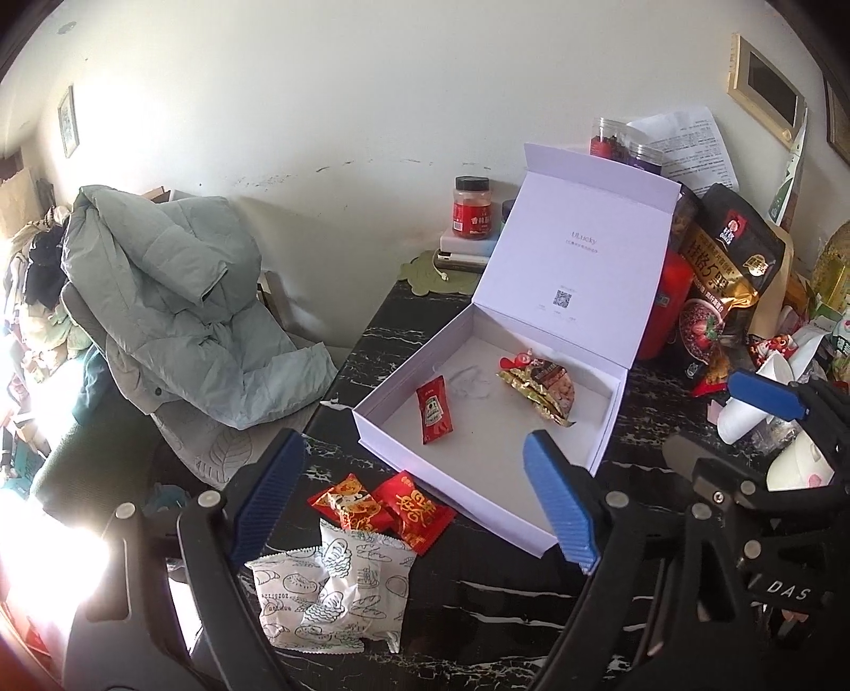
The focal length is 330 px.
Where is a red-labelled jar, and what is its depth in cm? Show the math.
Position in the image: (470, 219)
Edge pixels: (453, 207), (490, 207)
Size in pixels = 490 - 453 = 37 px
True size ≈ 6.3 cm
Distance = focal length · true size / size in pixels = 330 · 6.3 / 37 = 56.2 cm
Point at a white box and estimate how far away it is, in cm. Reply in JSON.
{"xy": [585, 231], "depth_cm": 36.8}
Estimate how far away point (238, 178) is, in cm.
67.3
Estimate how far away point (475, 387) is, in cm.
38.9
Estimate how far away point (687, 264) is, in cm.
31.9
